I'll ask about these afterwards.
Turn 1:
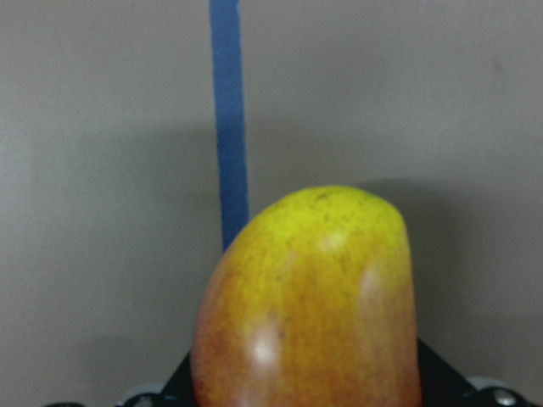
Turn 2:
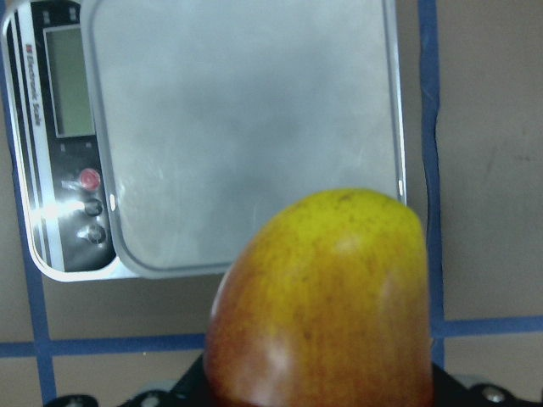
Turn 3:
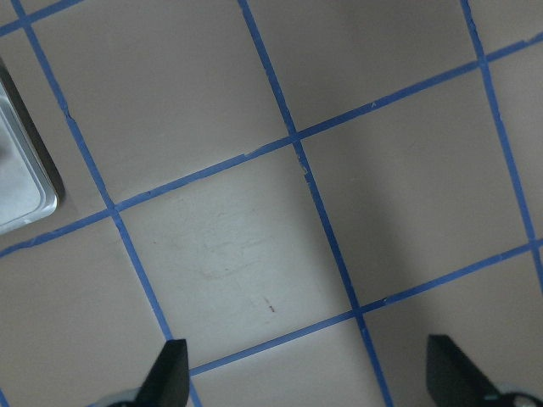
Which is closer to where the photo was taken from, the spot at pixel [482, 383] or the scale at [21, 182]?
The spot at pixel [482, 383].

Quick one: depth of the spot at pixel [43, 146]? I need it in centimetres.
Roughly 47.5 centimetres.

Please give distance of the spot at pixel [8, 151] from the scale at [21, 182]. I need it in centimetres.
Roughly 3.6 centimetres.

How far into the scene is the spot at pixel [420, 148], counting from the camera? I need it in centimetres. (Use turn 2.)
Roughly 22.3 centimetres.

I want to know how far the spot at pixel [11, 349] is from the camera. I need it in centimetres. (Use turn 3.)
Roughly 51.1 centimetres.

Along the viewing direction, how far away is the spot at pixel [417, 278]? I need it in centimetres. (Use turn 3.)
Roughly 50.4 centimetres.

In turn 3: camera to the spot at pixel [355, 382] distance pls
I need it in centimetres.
Roughly 52.5 centimetres.

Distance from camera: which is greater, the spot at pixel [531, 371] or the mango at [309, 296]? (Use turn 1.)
The spot at pixel [531, 371].

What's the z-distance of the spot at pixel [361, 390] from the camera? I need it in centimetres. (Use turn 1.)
Roughly 9.1 centimetres.

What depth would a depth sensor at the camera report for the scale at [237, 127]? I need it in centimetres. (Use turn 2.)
Roughly 19.0 centimetres.

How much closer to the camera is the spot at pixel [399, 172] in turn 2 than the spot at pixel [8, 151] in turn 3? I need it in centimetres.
24.8 centimetres.

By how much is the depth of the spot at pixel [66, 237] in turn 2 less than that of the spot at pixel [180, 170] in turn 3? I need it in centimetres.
26.6 centimetres.

